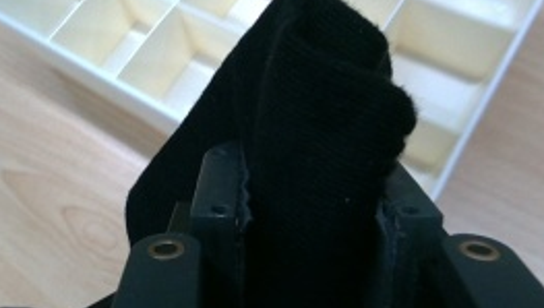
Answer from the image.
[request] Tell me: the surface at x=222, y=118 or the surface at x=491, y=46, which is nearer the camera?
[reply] The surface at x=222, y=118.
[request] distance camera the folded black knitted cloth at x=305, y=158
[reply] 7.8 cm.
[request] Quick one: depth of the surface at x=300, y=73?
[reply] 7.4 cm.
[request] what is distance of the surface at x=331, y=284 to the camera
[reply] 8.3 cm.
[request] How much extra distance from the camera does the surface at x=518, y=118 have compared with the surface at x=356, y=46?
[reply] 17.6 cm.
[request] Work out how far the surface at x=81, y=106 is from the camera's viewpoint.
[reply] 30.3 cm.
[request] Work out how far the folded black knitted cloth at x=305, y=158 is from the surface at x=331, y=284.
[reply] 2.4 cm.
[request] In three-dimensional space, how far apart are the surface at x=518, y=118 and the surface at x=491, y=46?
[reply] 4.8 cm.
